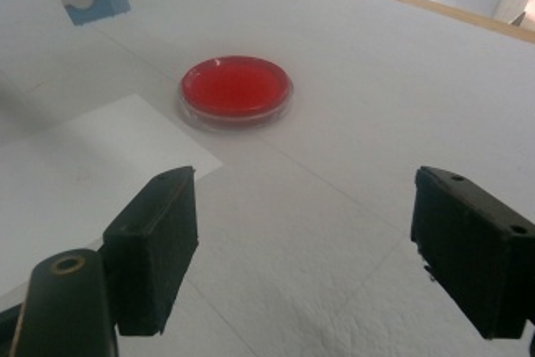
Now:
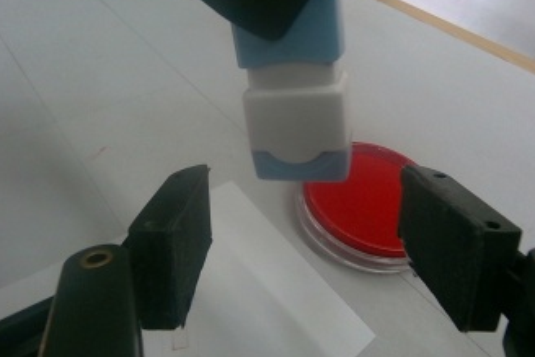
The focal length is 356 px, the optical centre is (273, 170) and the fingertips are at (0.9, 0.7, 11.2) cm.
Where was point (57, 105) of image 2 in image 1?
[5, 62]
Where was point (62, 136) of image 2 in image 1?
[8, 80]
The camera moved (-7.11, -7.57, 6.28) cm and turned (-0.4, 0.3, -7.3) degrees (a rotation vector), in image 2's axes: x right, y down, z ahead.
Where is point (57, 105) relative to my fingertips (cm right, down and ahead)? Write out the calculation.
In image 1: (5, 62)
Lens distortion: small
With the camera's turn undone = (5, 62) rotated by (0.4, -0.3, 7.3) degrees = (18, 25)
Disparity in y = 25 − 105 = -80 px
Pixels from centre = 25 − 170 = -145 px
Depth = (focal length × move down − pixels from centre × move ahead) / disparity = (356 × (-7.57) − (-145) × 6.28) / (-80) = (-2694.92 − (-910.6)) / (-80) = -1784.32 / (-80) = 22.3 cm
Right of the camera = (x − centre x) × depth / focal length = (57 − 273) × 22.3 / 356 = -13.5 cm
Down from the camera = (y − centre y) × depth / focal length = (105 − 170) × 22.3 / 356 = -4.1 cm
From the fingertips = (right, down, depth) − fingertips = (-13.5, -4.1, 22.3) − (0.9, 0.7, 11.2) = (-14.4, -4.8, 11.1) cm
Between the fingers? no
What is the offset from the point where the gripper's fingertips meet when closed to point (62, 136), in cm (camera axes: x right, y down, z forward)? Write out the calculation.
In image 1: (8, 80)
Lens distortion: small
With the camera's turn undone = (8, 80) rotated by (0.4, -0.3, 7.3) degrees = (18, 44)
Disparity in y = 44 − 136 = -92 px
Pixels from centre = 44 − 170 = -126 px
Depth = (focal length × move down − pixels from centre × move ahead) / disparity = (356 × (-7.57) − (-126) × 6.28) / (-92) = (-2694.92 − (-791.28)) / (-92) = -1903.64 / (-92) = 20.7 cm
Right of the camera = (x − centre x) × depth / focal length = (62 − 273) × 20.7 / 356 = -12.3 cm
Down from the camera = (y − centre y) × depth / focal length = (136 − 170) × 20.7 / 356 = -2.0 cm
From the fingertips = (right, down, depth) − fingertips = (-12.3, -2.0, 20.7) − (0.9, 0.7, 11.2) = (-13.2, -2.7, 9.5) cm
Between the fingers? no
